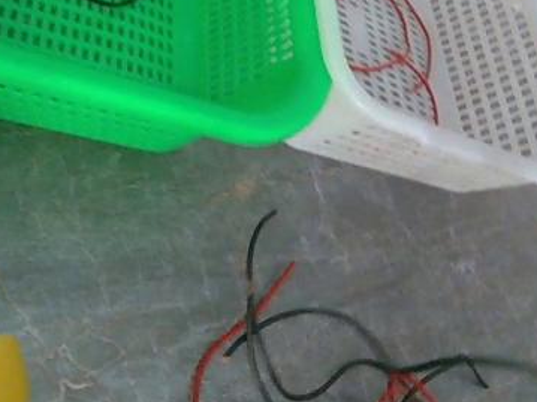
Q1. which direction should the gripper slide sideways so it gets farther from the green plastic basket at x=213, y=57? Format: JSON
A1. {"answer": "right"}

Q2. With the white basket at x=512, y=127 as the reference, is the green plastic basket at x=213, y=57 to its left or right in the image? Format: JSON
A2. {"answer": "left"}

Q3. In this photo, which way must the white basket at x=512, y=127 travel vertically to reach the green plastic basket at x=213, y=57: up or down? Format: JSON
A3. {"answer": "up"}

